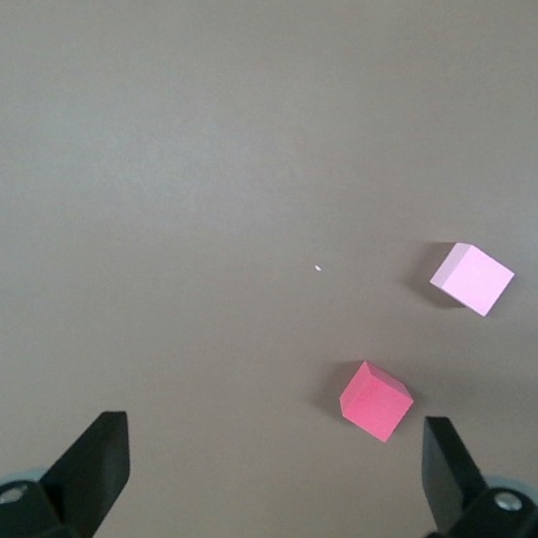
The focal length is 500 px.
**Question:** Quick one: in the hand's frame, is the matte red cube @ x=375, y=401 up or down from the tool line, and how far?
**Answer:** Down: 14.6 centimeters.

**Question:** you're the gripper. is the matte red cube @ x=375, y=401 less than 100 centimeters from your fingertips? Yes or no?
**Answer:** Yes.

